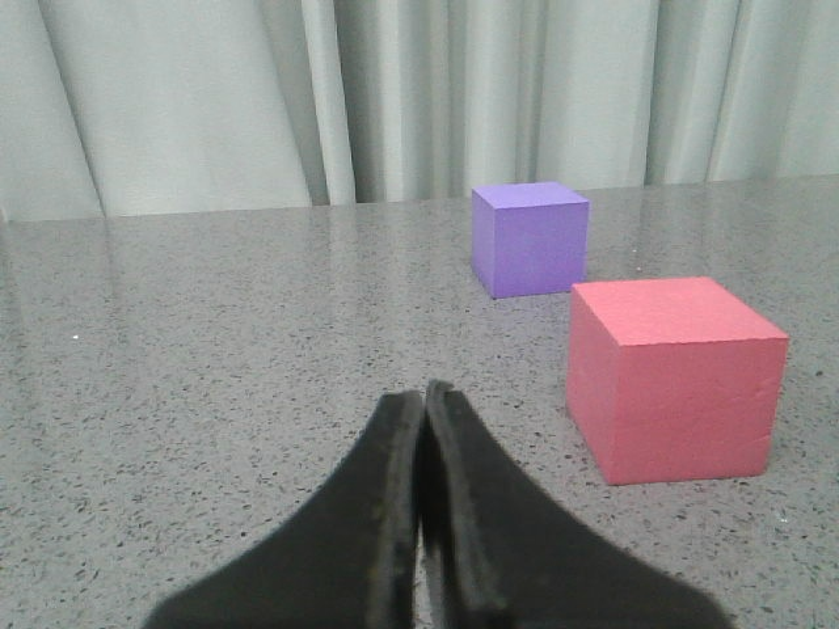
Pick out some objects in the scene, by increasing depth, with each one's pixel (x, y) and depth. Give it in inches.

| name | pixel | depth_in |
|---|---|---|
| red cube | [677, 378] | 8.9 |
| purple cube | [528, 239] | 15.7 |
| white curtain | [108, 106] | 23.5 |

